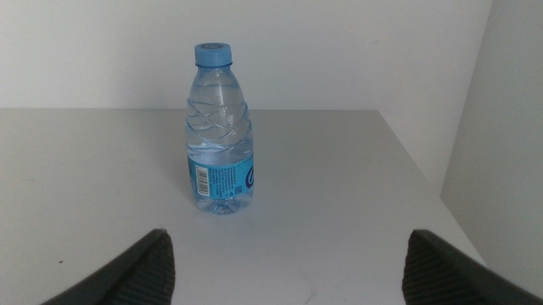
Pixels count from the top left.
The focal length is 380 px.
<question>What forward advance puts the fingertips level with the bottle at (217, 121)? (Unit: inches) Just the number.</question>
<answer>9.3</answer>
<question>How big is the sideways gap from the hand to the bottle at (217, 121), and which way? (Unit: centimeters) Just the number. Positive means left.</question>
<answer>+5.7</answer>
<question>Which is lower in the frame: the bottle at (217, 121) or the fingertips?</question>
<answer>the fingertips</answer>
